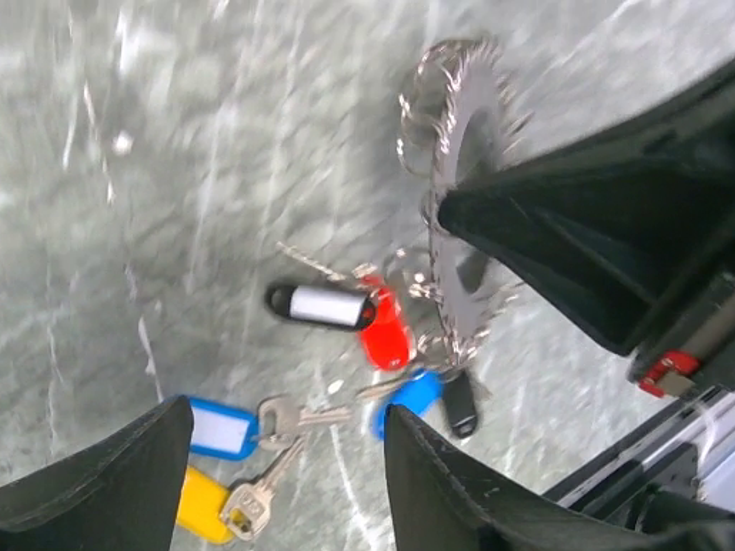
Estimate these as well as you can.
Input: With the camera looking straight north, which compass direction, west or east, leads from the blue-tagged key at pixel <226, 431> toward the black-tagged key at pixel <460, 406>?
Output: east
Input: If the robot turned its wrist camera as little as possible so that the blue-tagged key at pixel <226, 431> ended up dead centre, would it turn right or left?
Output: left
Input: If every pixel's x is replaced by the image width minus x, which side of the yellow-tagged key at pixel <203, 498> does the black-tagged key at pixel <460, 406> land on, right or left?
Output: left
